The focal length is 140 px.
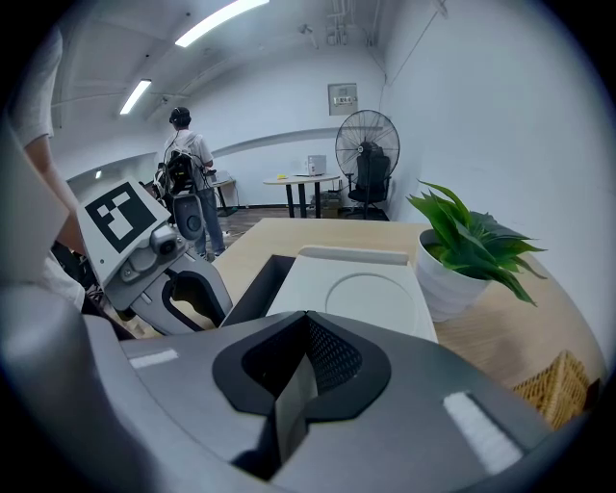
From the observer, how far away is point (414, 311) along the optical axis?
10.1 cm

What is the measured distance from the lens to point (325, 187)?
98.28 inches

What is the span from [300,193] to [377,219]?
1.278 meters

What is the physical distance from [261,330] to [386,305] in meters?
0.103

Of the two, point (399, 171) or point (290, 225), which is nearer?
point (290, 225)

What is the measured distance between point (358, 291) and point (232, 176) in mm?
3672

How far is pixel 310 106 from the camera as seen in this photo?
188.4 cm

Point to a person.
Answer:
[184, 168]

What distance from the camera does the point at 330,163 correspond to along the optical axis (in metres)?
2.356

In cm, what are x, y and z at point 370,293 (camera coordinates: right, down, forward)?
(5.8, 4.8, 12.7)

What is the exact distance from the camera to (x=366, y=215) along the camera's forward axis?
1.760m

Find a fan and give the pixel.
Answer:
(368, 144)

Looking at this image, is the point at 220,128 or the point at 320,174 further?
the point at 220,128

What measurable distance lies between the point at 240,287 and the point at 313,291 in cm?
17.0

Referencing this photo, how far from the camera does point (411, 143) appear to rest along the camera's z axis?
3.778 ft

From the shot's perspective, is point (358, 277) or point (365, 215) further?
point (365, 215)

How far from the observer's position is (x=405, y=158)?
134.0 cm

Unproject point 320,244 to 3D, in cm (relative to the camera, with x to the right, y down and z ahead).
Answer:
(2.9, 0.5, 34.8)

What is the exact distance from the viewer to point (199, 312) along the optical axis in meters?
0.155
